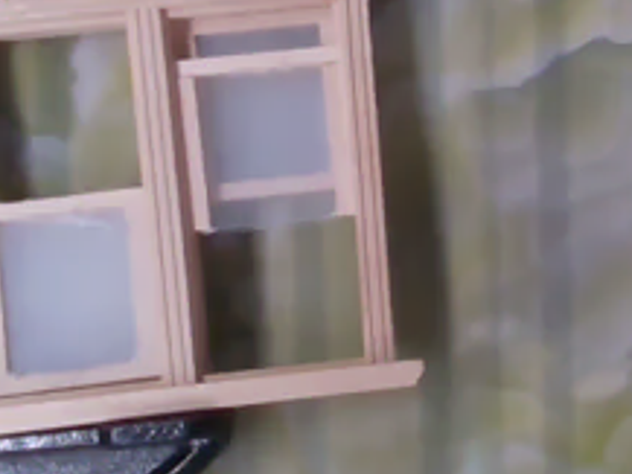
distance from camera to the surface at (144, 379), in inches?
16.6
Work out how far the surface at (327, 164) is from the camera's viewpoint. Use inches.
16.7
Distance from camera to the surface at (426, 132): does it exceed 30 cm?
Yes.
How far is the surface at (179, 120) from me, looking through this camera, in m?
0.425
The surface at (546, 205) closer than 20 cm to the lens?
No.
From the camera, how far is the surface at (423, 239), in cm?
42.6
